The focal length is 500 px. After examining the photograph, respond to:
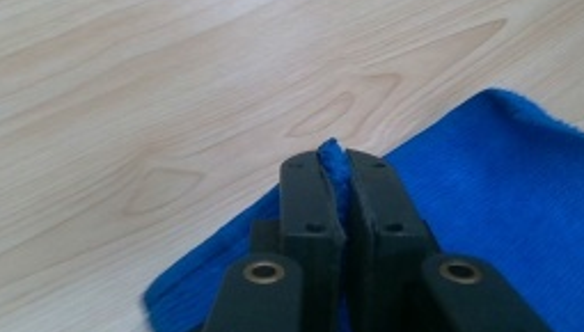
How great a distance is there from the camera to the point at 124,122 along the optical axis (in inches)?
7.69

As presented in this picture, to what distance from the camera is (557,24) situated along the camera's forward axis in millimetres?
253

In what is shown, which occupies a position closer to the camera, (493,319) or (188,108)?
(493,319)

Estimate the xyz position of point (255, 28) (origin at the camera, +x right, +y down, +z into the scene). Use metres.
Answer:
(-0.017, -0.063, 0.227)

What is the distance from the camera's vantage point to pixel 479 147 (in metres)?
0.207

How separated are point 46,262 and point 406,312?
0.439ft

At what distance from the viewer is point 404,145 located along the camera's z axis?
0.676ft

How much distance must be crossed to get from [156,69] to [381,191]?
5.65 inches

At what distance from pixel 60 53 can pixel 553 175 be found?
0.209 metres

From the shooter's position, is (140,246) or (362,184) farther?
(140,246)

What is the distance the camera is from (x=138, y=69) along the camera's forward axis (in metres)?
0.208

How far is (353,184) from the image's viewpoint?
100 mm

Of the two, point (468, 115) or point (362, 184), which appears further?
point (468, 115)

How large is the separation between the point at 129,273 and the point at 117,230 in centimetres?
1.7

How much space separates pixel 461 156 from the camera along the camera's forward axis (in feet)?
0.668

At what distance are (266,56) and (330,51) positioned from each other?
30 millimetres

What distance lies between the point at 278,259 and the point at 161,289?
0.338 feet

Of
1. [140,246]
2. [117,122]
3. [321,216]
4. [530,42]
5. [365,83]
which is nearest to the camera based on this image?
[321,216]

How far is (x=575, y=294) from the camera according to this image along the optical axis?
7.08 inches

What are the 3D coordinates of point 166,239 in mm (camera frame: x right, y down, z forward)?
(-45, 26, 176)

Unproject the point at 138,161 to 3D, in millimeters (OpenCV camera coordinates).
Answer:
(-59, -2, 188)

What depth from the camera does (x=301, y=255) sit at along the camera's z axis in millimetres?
80

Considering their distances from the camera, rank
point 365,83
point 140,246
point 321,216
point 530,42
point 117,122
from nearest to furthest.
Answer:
point 321,216 → point 140,246 → point 117,122 → point 365,83 → point 530,42
